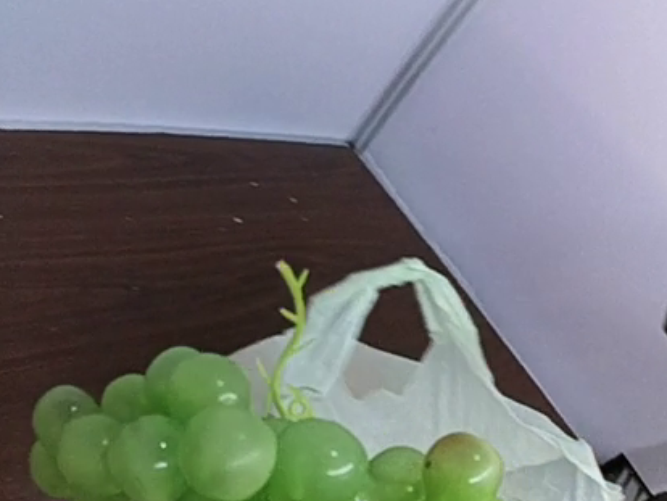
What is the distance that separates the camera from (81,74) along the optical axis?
570mm

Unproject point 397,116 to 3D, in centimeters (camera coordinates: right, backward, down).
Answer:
(11.1, -94.2, -23.8)

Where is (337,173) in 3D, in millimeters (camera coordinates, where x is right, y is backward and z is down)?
(6, -855, -122)

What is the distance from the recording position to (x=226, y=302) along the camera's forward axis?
54.7cm

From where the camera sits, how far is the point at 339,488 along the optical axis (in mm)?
92

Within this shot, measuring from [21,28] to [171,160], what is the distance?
0.250m

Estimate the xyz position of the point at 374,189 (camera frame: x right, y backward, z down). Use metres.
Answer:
(0.067, -0.883, -0.100)

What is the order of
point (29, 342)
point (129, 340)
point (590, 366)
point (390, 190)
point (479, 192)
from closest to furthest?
point (29, 342) < point (129, 340) < point (590, 366) < point (479, 192) < point (390, 190)

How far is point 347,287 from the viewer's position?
272 millimetres

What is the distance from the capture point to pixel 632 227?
0.674 m

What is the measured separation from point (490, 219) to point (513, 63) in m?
0.252

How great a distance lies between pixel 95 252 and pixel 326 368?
1.079 ft

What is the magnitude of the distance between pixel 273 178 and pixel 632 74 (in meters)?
0.529

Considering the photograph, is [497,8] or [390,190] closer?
[497,8]

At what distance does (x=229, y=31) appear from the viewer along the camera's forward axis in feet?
2.133

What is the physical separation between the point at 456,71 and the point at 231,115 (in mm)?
376

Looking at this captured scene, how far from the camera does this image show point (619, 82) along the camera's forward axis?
667mm

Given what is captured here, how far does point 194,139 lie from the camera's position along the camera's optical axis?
2.333ft

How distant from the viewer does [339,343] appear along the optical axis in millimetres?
268

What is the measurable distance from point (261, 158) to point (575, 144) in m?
0.456

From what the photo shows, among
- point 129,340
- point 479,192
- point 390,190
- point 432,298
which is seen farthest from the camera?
point 390,190

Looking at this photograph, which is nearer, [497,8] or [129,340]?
[129,340]

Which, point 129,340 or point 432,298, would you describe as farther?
point 129,340
